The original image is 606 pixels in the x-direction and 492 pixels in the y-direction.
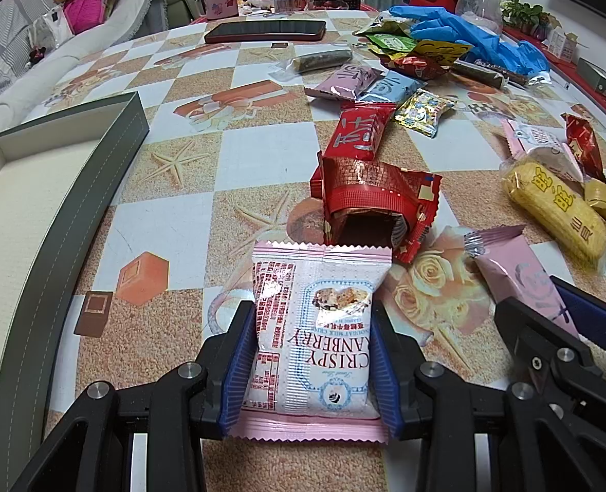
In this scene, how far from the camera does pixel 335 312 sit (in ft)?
0.351

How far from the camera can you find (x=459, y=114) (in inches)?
8.74

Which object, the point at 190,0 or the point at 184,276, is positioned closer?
the point at 184,276

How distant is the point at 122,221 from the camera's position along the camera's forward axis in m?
0.163

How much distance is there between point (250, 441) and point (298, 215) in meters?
0.109

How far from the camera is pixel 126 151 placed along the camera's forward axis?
0.608 ft

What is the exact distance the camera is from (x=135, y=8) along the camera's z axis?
4.184 ft

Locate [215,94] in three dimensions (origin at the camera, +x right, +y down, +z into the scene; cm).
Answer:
(-7.8, -13.1, 24.6)

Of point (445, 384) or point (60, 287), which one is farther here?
point (60, 287)

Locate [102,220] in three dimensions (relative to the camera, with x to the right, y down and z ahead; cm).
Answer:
(-12.3, -1.4, 16.5)

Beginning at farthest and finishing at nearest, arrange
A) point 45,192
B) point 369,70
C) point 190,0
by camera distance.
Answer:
point 190,0
point 369,70
point 45,192

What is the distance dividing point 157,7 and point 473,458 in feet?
7.792

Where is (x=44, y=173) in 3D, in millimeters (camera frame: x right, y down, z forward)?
(-220, -58, 196)

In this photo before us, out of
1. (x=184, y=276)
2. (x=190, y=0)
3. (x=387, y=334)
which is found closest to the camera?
(x=387, y=334)

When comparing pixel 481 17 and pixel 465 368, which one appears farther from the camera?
pixel 481 17

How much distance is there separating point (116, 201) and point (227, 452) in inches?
6.20

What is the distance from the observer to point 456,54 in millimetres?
248

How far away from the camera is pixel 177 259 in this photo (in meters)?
0.147

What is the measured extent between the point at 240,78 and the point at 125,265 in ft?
0.678

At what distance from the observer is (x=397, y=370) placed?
0.259 ft

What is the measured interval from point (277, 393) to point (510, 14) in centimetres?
249.5

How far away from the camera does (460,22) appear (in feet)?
0.905

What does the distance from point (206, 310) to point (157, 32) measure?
2314 mm
